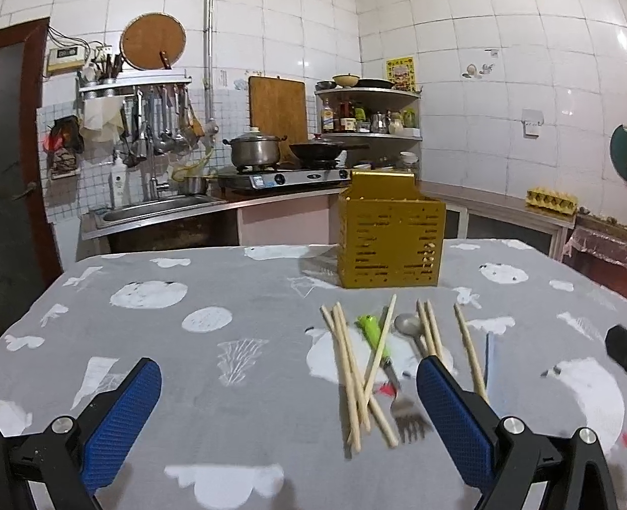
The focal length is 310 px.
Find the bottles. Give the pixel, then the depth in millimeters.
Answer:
(340,117), 2027 millimeters

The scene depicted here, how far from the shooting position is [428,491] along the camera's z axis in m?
0.148

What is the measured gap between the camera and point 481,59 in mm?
1507

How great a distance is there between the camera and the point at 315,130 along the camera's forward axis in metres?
2.069

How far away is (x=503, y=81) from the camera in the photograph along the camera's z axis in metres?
1.455

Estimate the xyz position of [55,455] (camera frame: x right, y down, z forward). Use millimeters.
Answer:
(-59, 46, 41)

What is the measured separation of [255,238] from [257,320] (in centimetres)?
100.8

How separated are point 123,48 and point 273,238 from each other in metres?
1.297

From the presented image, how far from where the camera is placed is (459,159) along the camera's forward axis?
73.67 inches

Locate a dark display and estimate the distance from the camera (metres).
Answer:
(63, 54), 0.887 metres

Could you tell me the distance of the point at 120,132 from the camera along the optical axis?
1200 millimetres

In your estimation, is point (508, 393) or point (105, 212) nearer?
point (508, 393)

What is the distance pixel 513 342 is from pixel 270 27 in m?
2.136

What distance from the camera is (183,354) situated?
11.26 inches

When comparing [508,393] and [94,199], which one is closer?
[508,393]

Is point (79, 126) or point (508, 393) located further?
point (79, 126)

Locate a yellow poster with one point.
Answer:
(400, 74)

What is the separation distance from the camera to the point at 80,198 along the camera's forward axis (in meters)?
1.202

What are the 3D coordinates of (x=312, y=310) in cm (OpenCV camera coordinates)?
(-0.1, 6.9, 38.3)

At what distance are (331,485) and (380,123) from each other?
7.012 ft
